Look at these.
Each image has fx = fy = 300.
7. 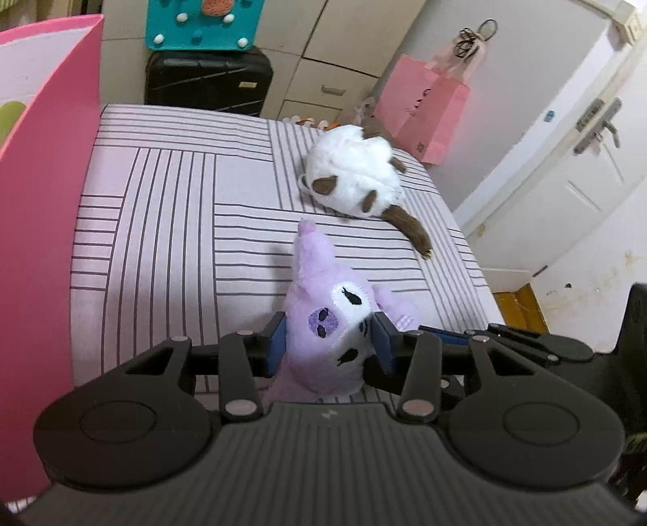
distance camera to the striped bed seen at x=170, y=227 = 19.1cm.
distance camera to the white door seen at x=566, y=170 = 66.1cm.
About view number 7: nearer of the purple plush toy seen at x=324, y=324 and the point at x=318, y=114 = The purple plush toy seen at x=324, y=324.
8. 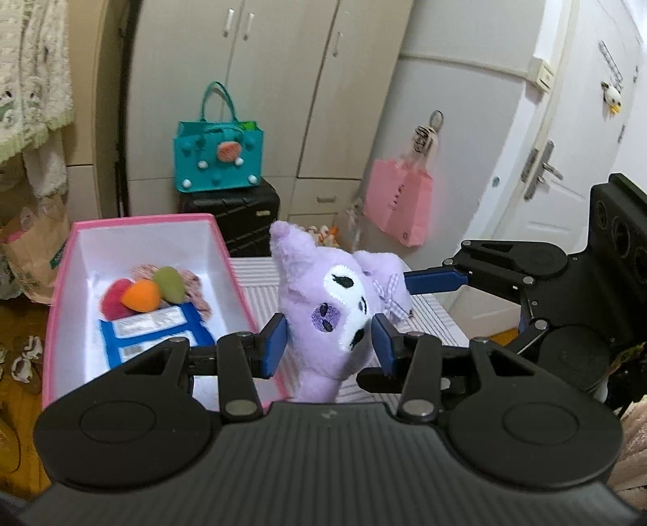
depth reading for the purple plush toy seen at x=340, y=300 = 14.7cm.
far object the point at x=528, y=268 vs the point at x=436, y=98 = The point at x=436, y=98.
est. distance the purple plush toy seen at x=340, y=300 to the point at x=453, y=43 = 117.8cm.
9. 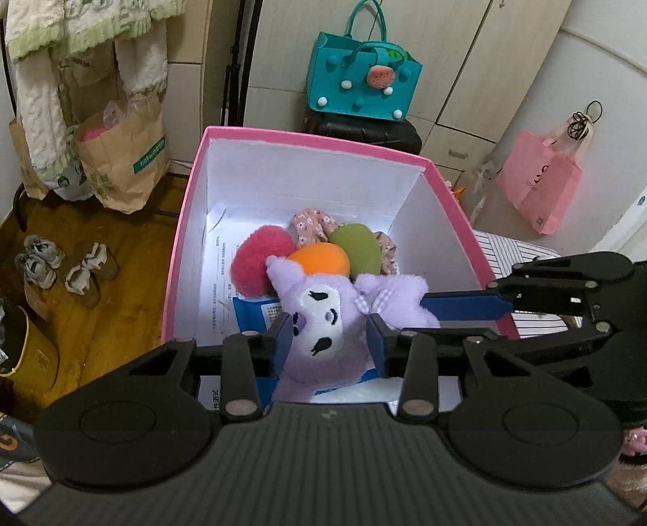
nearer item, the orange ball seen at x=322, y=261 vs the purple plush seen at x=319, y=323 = The purple plush.
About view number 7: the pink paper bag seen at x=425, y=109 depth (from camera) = 78.4cm.
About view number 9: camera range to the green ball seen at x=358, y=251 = 24.8cm.
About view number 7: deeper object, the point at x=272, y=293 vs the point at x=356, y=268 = The point at x=356, y=268.
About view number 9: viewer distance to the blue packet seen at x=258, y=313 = 20.9cm.
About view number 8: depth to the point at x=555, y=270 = 15.3cm.
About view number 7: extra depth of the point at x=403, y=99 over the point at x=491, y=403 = 79.9cm.
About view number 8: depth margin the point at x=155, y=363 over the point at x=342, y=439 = 2.9cm.
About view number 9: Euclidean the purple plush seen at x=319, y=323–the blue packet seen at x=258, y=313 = 7.4cm.
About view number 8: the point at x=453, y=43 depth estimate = 86.9cm.
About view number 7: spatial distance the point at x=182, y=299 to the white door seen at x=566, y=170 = 97.3cm.
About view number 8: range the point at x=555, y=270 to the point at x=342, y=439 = 17.8cm.
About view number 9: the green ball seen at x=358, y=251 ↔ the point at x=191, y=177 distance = 14.2cm.
